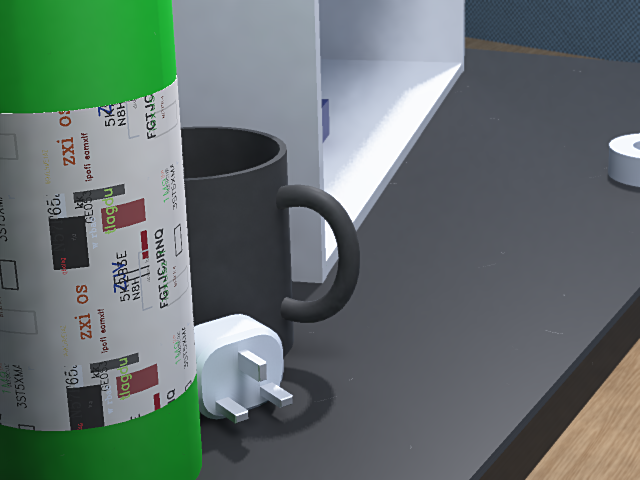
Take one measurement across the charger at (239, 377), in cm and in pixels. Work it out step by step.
Physical size ~ 4.2 cm
Opposite edges: (227, 316), (247, 413)
Apparent size = sqrt((247 - 227)**2 + (413 - 316)**2) = 99 px
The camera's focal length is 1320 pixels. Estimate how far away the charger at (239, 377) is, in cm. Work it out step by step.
Distance = focal length * physical size / apparent size = 1320 * 4.2 / 99 = 56.0 cm
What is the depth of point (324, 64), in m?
1.155
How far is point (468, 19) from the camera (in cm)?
500.2
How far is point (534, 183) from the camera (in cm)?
84.6
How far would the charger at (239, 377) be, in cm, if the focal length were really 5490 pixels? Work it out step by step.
Distance = focal length * physical size / apparent size = 5490 * 4.2 / 99 = 232.9 cm
